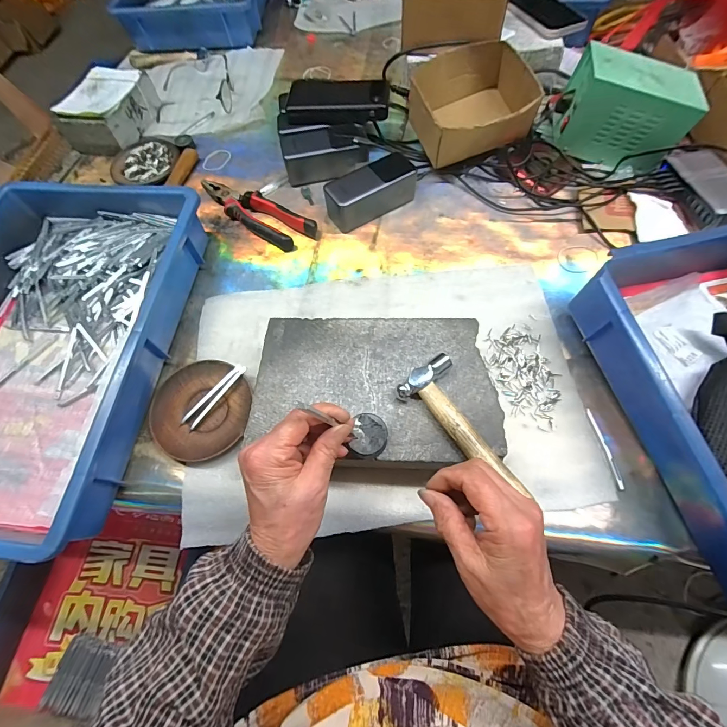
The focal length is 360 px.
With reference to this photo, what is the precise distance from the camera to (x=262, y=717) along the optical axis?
320 mm

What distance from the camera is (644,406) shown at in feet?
1.157

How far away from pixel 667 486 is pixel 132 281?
66.2 cm

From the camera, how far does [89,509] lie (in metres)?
0.338

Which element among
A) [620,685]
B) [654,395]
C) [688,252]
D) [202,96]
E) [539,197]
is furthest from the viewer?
[202,96]

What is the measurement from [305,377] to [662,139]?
600 mm

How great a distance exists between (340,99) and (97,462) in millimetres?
580

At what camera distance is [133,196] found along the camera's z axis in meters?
0.484

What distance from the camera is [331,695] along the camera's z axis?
300 millimetres

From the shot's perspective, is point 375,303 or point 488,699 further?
point 375,303

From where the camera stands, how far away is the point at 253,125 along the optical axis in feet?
2.104

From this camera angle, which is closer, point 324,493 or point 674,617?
point 324,493

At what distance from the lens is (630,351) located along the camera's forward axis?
34.6 cm

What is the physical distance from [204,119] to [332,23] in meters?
0.379

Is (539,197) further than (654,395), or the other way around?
(539,197)

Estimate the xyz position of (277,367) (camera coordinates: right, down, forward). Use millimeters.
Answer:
(-90, 4, 379)

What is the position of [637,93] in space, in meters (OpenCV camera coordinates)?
(0.351, -0.346, 0.464)

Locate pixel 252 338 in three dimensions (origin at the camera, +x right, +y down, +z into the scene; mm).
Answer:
(-141, -31, 458)

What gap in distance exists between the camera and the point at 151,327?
40.6 centimetres

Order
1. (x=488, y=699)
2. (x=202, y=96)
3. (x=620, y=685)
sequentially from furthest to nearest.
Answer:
(x=202, y=96), (x=488, y=699), (x=620, y=685)

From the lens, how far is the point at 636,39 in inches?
24.97

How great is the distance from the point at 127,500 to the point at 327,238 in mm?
412

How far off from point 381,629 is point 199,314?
44.2 centimetres
